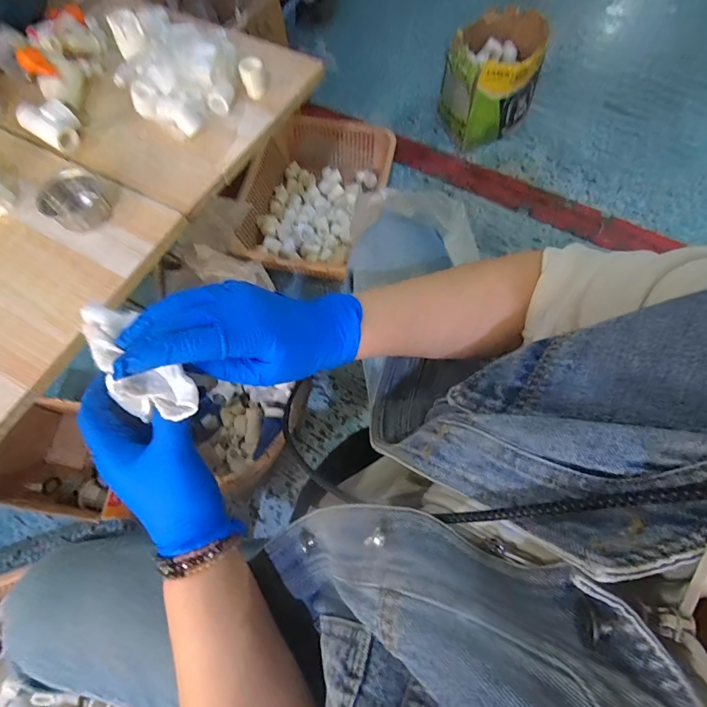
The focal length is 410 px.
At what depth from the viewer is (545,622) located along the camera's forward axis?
0.162m

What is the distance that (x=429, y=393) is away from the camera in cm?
38.3

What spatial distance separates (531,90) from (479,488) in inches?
47.05

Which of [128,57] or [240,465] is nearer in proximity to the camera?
[128,57]

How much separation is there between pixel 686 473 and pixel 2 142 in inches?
32.73

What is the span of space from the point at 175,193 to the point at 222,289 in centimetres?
36.1

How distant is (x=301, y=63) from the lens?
65.4cm

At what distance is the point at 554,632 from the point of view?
0.517 ft

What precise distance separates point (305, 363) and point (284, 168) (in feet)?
3.356

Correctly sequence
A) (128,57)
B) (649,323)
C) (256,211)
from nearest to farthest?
(649,323) → (128,57) → (256,211)

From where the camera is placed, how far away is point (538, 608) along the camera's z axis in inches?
6.63

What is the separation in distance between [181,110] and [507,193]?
2.839 feet

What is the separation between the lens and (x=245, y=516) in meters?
0.823

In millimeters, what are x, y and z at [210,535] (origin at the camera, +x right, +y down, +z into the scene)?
(-92, 117, 264)

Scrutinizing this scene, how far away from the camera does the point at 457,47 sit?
1.043 meters

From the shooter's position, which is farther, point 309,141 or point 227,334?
point 309,141

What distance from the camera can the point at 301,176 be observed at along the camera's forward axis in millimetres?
1130

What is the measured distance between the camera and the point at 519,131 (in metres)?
1.186

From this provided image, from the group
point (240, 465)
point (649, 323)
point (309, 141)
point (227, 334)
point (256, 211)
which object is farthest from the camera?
point (309, 141)

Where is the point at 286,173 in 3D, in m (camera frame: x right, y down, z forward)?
(-0.187, -0.503, 1.149)

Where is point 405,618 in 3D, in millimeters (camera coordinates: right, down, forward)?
(21, 108, 169)

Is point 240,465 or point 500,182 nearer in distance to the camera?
point 240,465

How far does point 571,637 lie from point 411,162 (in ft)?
3.934
